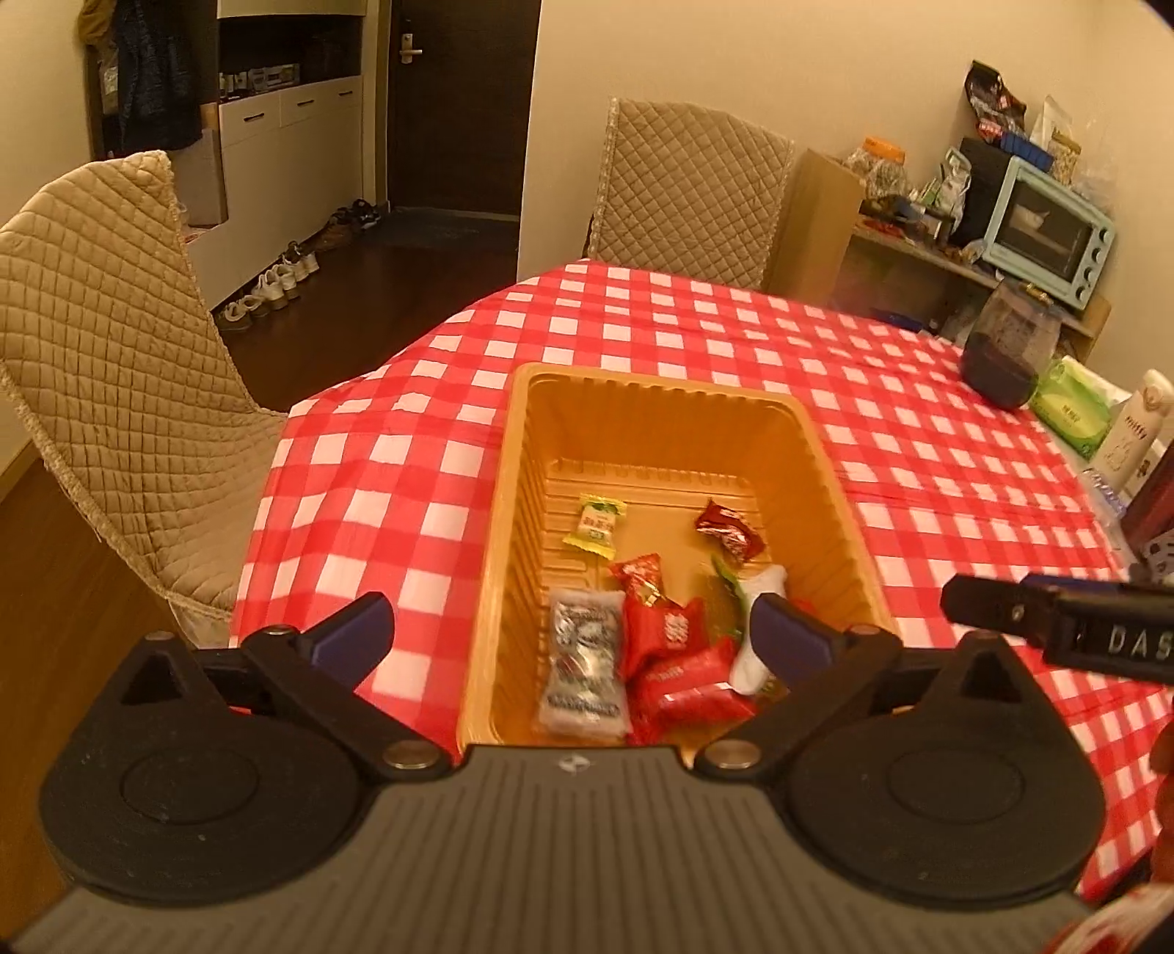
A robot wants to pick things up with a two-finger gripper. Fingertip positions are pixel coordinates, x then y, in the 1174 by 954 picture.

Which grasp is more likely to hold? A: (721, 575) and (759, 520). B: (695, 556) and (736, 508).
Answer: B

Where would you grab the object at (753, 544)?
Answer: [[680, 542], [721, 501]]

